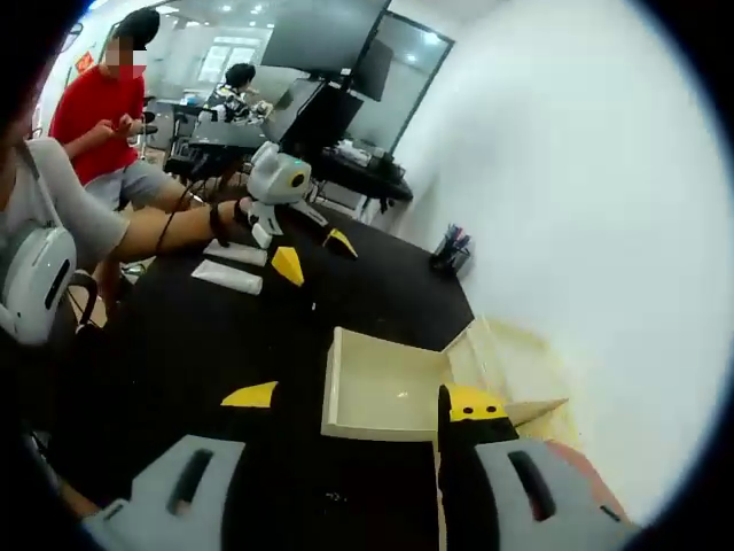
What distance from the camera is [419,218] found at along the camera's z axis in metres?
1.149

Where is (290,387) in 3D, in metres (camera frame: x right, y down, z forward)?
(-0.089, 0.136, 0.263)

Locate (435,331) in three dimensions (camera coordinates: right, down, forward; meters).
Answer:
(0.145, 0.114, 0.471)

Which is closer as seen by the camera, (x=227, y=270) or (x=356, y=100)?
(x=227, y=270)

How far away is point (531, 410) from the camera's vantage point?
22.3cm

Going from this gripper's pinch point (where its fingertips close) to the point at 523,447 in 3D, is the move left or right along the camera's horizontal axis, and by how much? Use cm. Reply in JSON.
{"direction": "right", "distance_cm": 3.4}

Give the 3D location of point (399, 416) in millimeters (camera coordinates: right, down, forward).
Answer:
(48, 189, 285)

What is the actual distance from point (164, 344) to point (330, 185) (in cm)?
249.2

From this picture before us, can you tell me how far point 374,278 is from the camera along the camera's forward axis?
517 mm

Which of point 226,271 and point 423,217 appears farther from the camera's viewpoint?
point 423,217

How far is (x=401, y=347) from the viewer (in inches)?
12.71

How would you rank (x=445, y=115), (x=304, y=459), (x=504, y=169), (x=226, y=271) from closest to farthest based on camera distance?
(x=304, y=459), (x=226, y=271), (x=504, y=169), (x=445, y=115)

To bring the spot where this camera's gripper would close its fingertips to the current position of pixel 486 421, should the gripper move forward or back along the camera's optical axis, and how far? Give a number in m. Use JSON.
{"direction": "back", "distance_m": 0.060}

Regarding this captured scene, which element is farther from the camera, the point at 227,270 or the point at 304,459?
the point at 227,270

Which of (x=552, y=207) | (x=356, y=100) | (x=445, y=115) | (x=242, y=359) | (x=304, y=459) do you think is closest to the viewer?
(x=304, y=459)

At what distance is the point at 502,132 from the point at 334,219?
67.2 centimetres

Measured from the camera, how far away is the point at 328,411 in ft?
0.705

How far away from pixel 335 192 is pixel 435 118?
140.0cm

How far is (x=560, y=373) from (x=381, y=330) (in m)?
0.331

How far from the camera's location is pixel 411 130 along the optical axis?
193.3cm

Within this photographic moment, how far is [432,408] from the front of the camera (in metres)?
0.313

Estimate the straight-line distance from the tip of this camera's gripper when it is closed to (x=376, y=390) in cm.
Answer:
20.3

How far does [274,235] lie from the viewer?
0.261 metres

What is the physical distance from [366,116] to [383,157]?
123.5 centimetres

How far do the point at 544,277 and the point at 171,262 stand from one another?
695 millimetres

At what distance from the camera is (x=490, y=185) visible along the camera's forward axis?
2.214 ft

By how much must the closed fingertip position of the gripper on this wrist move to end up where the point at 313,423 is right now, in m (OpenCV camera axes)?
(-0.069, 0.116, 0.113)
